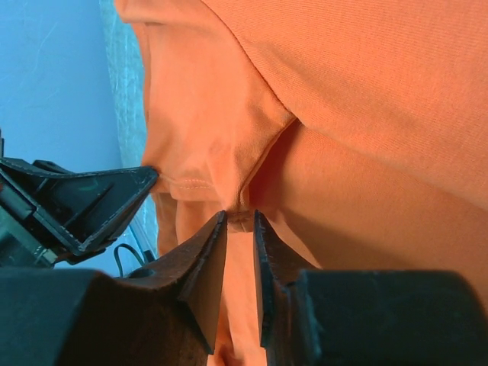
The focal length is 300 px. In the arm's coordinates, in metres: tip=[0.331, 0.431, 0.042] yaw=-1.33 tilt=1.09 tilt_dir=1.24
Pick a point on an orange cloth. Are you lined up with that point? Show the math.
Orange cloth: at (332, 116)
Going straight down, the gripper lands at: (247, 216)
Offset right in the image ≈ 0.045 m
Offset up in the image ≈ 0.055 m
Image right, in the arm's axes = (cos(yaw), sin(yaw)) = (cos(-1.33), sin(-1.33)) = (0.238, -0.971)
Image up, in the arm's axes = (-sin(yaw), cos(yaw)) = (0.971, 0.238)
Move = offset right * image right + offset up * image up = 0.045 * (0.238, -0.971) + 0.055 * (0.971, 0.238) = (0.064, -0.031) m
New position = tip + move = (0.331, 0.431) + (0.064, -0.031) = (0.395, 0.400) m
Distance to move = sqrt(0.064^2 + (-0.031)^2) = 0.071 m
Lined up (within 0.02 m)? 0.071 >= 0.02, so no
